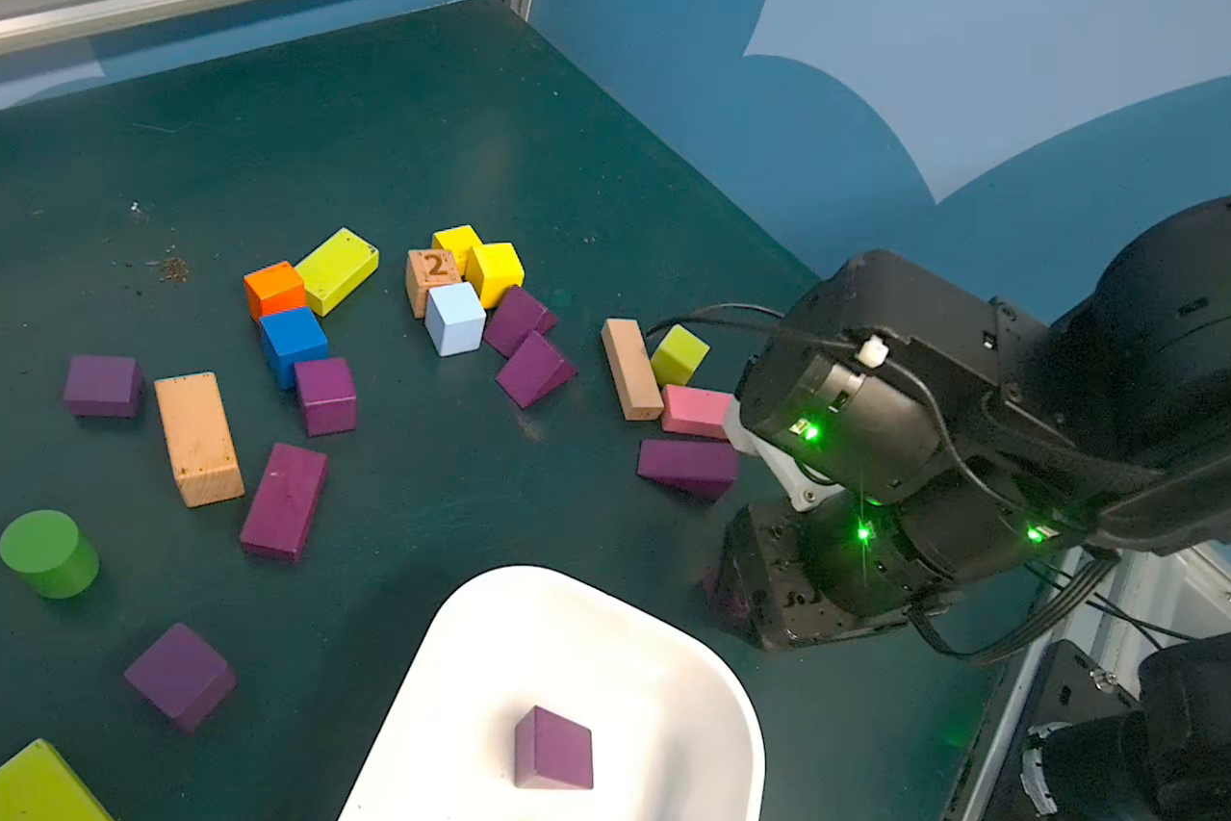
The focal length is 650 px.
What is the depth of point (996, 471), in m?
0.207
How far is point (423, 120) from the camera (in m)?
0.532
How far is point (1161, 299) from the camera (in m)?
0.190
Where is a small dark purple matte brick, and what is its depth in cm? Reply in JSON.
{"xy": [554, 763], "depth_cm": 30.3}
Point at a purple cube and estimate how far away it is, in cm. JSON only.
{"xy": [182, 675], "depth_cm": 27.5}
